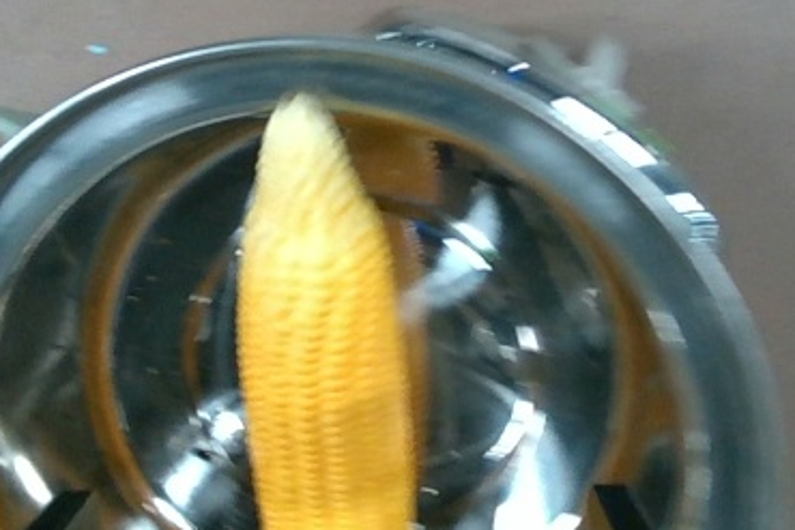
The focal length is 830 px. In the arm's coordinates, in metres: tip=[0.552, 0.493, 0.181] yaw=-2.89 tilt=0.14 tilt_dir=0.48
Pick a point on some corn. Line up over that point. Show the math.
Corn: pixel (321, 335)
Spot straight below the gripper: (404, 358)
Offset right in the picture ≈ -0.021 m
Offset up in the picture ≈ 0.011 m
Picture right, in the arm's axes = (cos(yaw), sin(yaw)) = (cos(-2.89), sin(-2.89)) = (-0.969, -0.249)
Picture up, in the arm's axes = (-sin(yaw), cos(yaw)) = (0.249, -0.969)
Move = offset right × picture right + offset up × picture up = -0.021 × (-0.969, -0.249) + 0.011 × (0.249, -0.969) = (0.023, -0.005) m
Goal = tip + move = (0.552, 0.493) + (0.023, -0.005) = (0.575, 0.488) m
Distance to move = √(0.023² + (-0.005)²) = 0.024 m
Lined up already (within 0.02 m)? 0.024 ≥ 0.02, so no
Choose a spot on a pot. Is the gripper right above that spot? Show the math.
Pot: pixel (63, 312)
Spot straight below the gripper: (404, 358)
Offset right in the picture ≈ -0.107 m
Offset up in the picture ≈ 0.011 m
Picture right, in the arm's axes = (cos(yaw), sin(yaw)) = (cos(-2.89), sin(-2.89)) = (-0.969, -0.249)
Picture up, in the arm's axes = (-sin(yaw), cos(yaw)) = (0.249, -0.969)
Move = offset right × picture right + offset up × picture up = -0.107 × (-0.969, -0.249) + 0.011 × (0.249, -0.969) = (0.106, 0.016) m
Goal = tip + move = (0.552, 0.493) + (0.106, 0.016) = (0.658, 0.509) m
Distance to move = √(0.106² + 0.016²) = 0.107 m
Lined up (within 0.02 m)? 0.107 ≥ 0.02, so no
